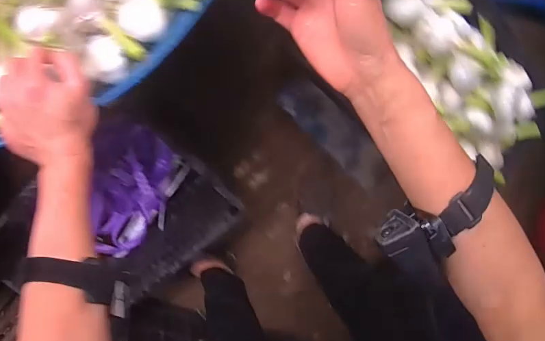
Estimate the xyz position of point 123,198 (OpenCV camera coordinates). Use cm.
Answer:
(-30.4, 5.8, 82.6)

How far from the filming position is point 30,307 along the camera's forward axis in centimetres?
24.4

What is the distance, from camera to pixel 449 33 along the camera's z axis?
0.566 metres

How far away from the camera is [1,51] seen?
0.371 m

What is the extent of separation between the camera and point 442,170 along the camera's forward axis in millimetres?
294

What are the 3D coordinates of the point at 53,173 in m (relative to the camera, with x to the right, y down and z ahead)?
(-0.186, 0.001, 0.325)

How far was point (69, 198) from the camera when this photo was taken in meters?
0.317

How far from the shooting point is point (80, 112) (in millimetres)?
341

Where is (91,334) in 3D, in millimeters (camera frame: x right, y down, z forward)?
(-123, 113, 254)

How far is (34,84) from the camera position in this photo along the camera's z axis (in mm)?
320

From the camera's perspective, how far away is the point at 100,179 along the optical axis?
2.672 ft

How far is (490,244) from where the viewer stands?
288 mm
